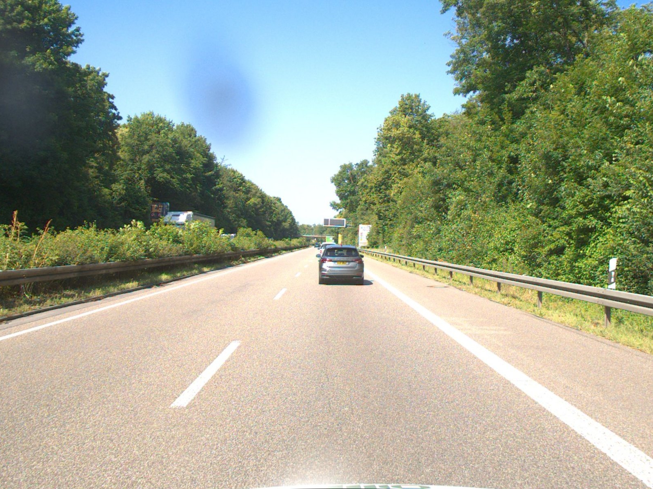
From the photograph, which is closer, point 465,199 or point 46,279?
point 46,279

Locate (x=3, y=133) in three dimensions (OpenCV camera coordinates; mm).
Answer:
(-22372, -7358, 46288)

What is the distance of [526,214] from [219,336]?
59.0 feet

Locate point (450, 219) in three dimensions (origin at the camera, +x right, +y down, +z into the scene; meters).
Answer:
(7.47, -1.42, 39.39)

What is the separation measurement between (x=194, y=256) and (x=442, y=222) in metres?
17.8

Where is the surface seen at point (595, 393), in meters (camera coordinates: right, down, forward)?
(2.77, 1.46, 6.72)

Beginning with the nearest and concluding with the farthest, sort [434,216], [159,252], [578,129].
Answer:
[578,129] < [159,252] < [434,216]

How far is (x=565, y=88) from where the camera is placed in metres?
23.8

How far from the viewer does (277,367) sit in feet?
26.8

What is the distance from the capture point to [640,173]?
49.2ft

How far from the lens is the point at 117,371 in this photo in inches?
310

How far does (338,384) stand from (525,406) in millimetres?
1980

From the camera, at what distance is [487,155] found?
35.5 m

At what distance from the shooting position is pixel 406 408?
6175mm

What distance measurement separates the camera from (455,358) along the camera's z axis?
8779 millimetres

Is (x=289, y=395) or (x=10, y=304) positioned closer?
(x=289, y=395)

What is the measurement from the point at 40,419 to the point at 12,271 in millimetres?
9190

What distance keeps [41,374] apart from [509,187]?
31762 mm

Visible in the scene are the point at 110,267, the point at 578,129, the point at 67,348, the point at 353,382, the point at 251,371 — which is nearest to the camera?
the point at 353,382

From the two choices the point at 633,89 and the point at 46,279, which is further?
the point at 633,89

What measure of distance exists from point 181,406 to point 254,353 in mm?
3053

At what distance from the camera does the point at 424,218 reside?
50842 millimetres

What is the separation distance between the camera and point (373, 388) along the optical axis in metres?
6.93
